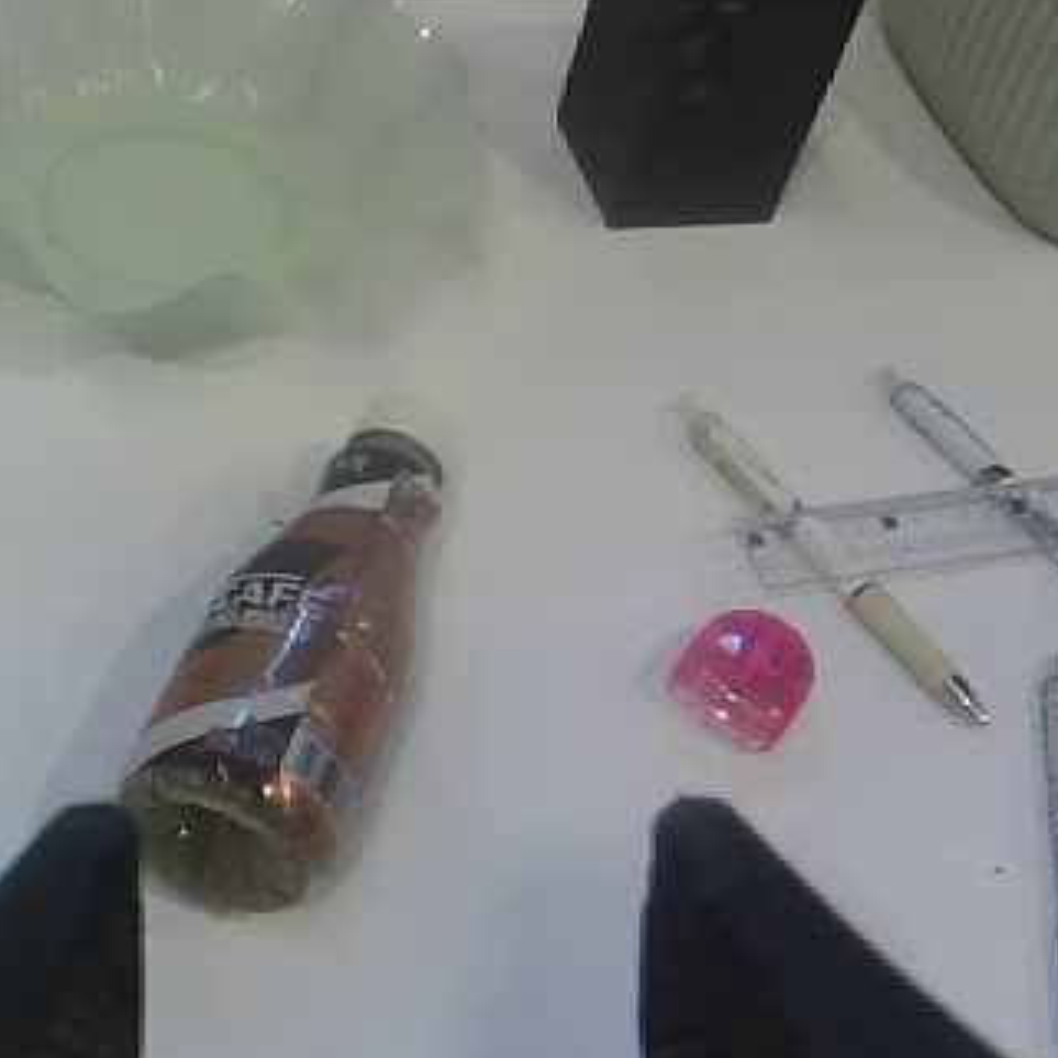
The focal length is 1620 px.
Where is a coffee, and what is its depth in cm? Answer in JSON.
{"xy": [288, 667], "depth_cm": 40.6}
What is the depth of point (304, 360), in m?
0.559
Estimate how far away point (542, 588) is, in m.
0.509
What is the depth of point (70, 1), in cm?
61.0
